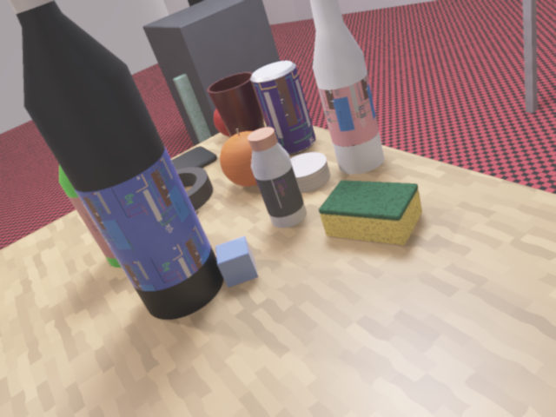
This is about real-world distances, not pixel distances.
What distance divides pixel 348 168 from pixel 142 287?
0.294 meters

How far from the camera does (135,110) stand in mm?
396

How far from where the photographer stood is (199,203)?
2.151ft

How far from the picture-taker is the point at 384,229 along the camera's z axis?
0.468 meters

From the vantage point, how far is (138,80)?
4.570 m

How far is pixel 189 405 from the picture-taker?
1.266 feet

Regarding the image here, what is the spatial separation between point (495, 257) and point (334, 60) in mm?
269

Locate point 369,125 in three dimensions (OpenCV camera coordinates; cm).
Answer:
(11.0, -10.0, 57.9)

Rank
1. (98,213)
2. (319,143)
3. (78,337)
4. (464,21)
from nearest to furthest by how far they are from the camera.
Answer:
(98,213), (78,337), (319,143), (464,21)

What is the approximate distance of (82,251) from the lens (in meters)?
0.653

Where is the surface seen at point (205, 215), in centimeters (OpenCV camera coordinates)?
(-9.6, 0.9, 63.7)

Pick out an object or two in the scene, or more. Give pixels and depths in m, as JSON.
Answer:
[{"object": "cylinder", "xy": [311, 171], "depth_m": 0.599}, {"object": "sponge", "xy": [372, 211], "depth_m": 0.468}]

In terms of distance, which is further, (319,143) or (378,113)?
(378,113)

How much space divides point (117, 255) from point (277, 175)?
0.184m

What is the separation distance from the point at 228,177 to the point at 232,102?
12.9cm

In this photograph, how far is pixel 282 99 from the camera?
2.163 ft

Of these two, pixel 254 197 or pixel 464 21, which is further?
pixel 464 21

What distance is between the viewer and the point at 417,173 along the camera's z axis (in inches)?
22.43
